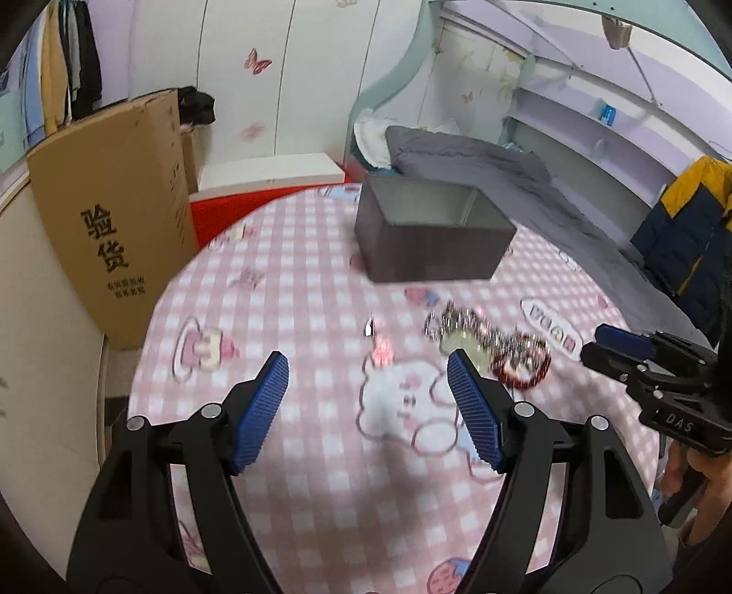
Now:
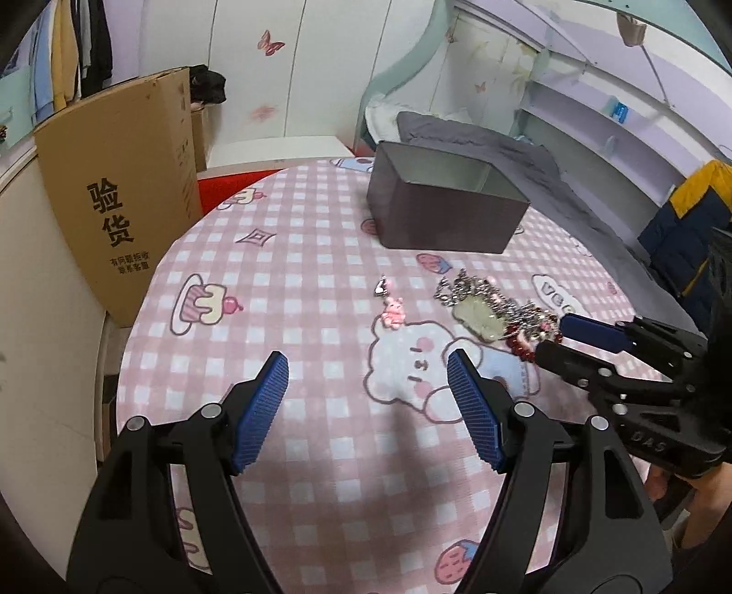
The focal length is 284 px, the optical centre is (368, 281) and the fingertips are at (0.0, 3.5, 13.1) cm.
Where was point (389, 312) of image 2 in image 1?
[378, 351]
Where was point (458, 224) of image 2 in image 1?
[445, 253]
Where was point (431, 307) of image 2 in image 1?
[419, 343]
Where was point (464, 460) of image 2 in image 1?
[451, 487]
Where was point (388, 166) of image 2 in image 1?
[374, 204]
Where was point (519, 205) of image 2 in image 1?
[505, 233]
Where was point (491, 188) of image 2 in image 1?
[476, 218]
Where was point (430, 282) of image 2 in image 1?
[418, 317]
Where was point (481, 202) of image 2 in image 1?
[466, 236]
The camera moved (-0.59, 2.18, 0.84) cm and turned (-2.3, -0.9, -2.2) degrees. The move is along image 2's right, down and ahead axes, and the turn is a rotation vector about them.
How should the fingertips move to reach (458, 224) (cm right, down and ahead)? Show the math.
In image 1: (445, 253)
Lens distortion: too large to triangulate
Depth: about 24.0 cm
Right of the camera: about 8.0 cm
Down from the camera: about -5.2 cm
Offset = (right, down, depth) - fingertips = (8.0, -5.2, 24.0) - (0.0, 3.5, 13.1) = (8.0, -8.7, 10.9) cm
Between the fingers? no
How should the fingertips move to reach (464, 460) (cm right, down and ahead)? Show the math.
In image 1: (451, 487)
Lens distortion: noticeable, but triangulation still works here
Corrected for the turn = (451, 487) rotated by (2.3, 0.9, 2.2) degrees = (446, 474)
Parallax in x = 446 - 464 = -18 px
Pixels from centre = 446 - 368 = 78 px
Depth = (focal length * move right - pixels from centre * move ahead) / parallax = (284 * (-0.59) - 78 * 0.84) / (-18) = (-167.56 - 65.52) / (-18) = -233.08 / (-18) = 12.9 cm
Right of the camera: about 5.4 cm
Down from the camera: about 10.0 cm
Offset = (right, down, depth) - fingertips = (5.4, 10.0, 12.9) - (0.0, 3.5, 13.1) = (5.4, 6.5, -0.2) cm
Between the fingers? no
